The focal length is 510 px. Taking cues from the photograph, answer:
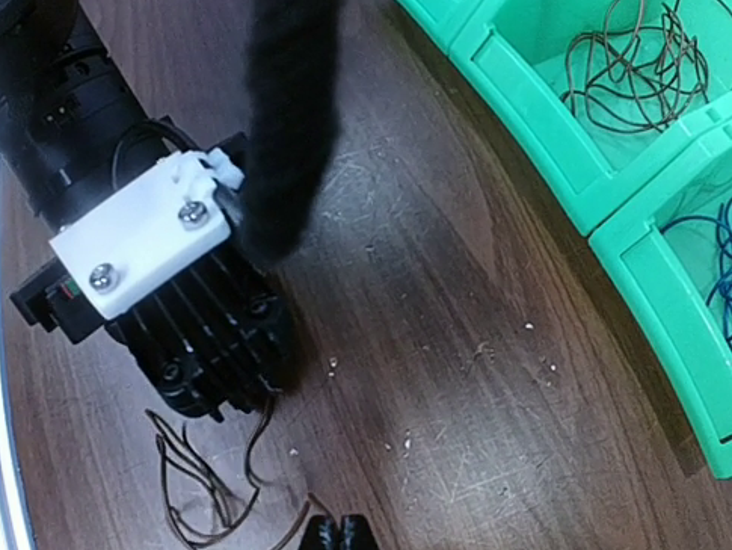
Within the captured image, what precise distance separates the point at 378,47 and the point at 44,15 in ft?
0.752

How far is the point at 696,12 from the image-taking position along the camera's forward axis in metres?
0.245

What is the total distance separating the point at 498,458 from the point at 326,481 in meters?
0.075

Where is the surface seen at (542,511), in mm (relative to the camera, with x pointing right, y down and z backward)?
(77, 101, -195)

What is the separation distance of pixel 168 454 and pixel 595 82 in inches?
12.00

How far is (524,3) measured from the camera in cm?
22.6

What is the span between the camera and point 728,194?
232 mm

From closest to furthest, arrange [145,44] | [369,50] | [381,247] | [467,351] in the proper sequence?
[467,351]
[381,247]
[369,50]
[145,44]

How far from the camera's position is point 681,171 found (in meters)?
0.169

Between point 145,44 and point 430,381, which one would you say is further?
point 145,44

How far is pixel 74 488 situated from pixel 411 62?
0.991 ft

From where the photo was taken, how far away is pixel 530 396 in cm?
21.4

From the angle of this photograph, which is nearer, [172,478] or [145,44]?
[172,478]

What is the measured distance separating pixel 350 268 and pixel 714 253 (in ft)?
0.621

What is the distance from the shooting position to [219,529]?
20.4 centimetres

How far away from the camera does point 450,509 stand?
200 millimetres

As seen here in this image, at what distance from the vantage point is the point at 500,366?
22.0 cm

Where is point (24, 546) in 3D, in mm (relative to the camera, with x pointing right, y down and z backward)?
(-178, 147, -203)

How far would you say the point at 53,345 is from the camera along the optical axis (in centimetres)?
24.5

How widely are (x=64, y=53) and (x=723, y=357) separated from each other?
0.266 metres

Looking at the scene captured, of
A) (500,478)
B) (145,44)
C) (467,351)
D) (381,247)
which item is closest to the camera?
(500,478)

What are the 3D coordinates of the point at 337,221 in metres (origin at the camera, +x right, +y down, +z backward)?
(-0.014, -0.027, -0.254)
